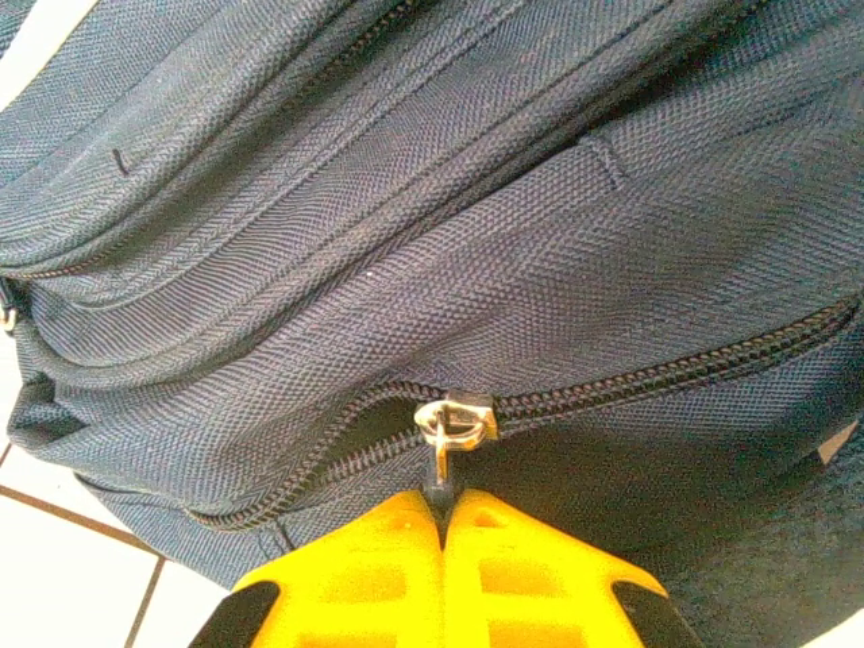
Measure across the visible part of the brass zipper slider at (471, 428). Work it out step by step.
Physical size ≈ 1.3 cm
Endpoints: (430, 443), (495, 420)
Size in pixels = √((495 − 430)² + (443 − 420)²) = 69 px
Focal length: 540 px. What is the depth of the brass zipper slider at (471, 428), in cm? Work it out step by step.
Depth = focal length × physical size ÷ size in pixels = 540 × 1.3 ÷ 69 = 10.2 cm
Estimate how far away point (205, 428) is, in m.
0.098
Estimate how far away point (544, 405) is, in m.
0.096
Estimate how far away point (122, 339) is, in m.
0.108
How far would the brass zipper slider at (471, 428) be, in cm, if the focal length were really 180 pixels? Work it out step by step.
Depth = focal length × physical size ÷ size in pixels = 180 × 1.3 ÷ 69 = 3.4 cm
